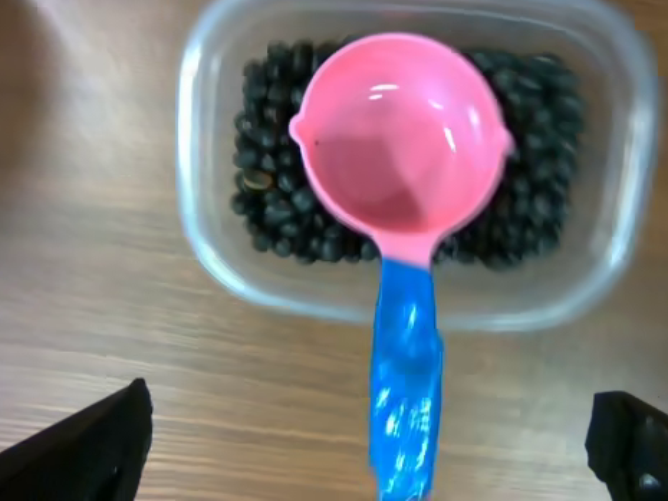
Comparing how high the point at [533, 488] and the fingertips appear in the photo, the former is lower.
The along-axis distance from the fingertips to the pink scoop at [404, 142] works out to 10.9 cm.
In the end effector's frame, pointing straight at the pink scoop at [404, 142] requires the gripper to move up.
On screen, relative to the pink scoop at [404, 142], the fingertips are lower.
